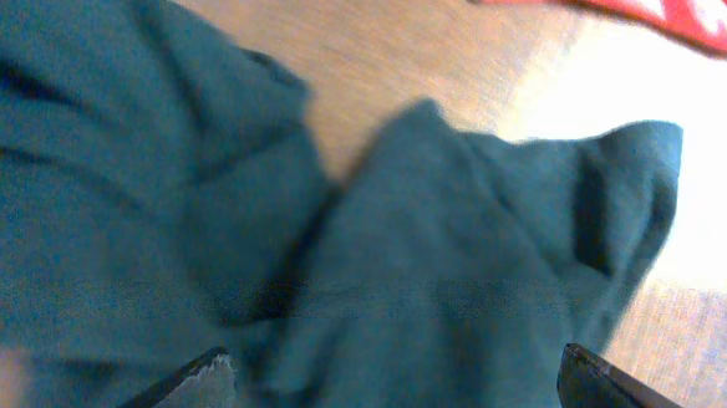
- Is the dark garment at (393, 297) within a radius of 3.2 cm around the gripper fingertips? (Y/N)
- N.
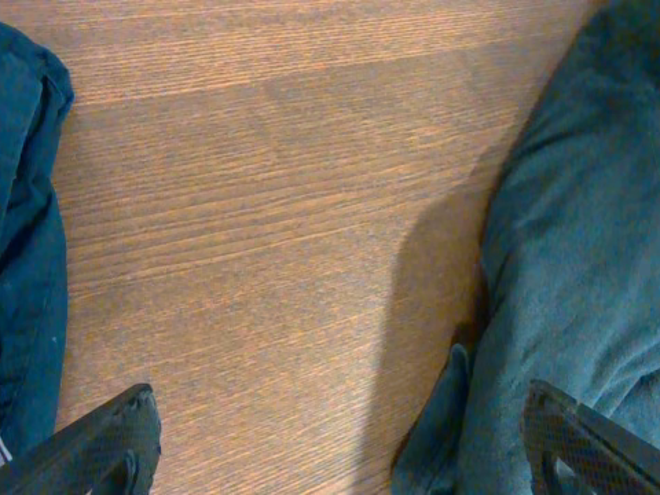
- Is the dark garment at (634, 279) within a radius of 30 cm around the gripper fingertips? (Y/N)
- Y.
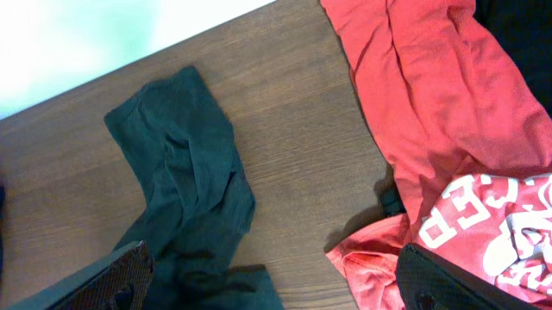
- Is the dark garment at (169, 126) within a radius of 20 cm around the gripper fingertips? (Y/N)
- N.
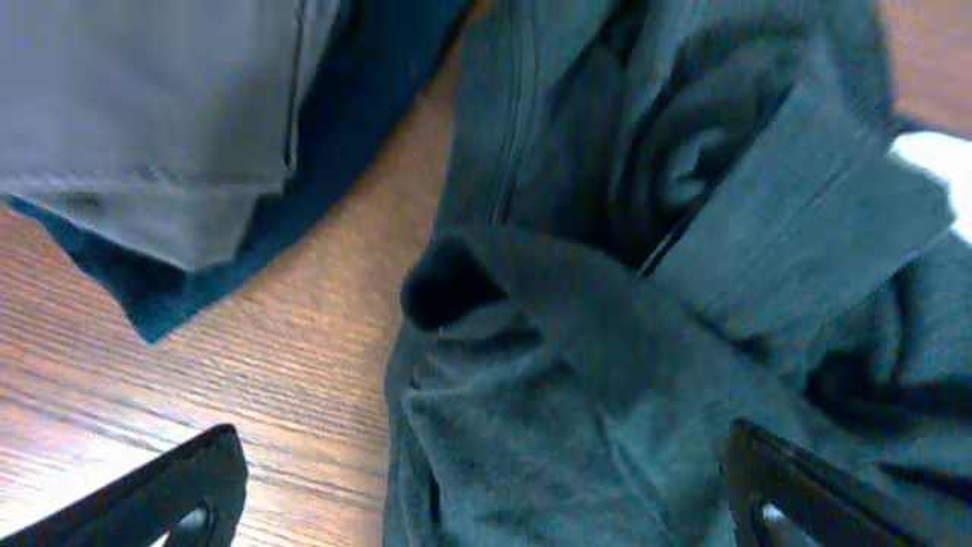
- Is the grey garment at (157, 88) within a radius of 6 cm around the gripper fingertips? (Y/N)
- N.
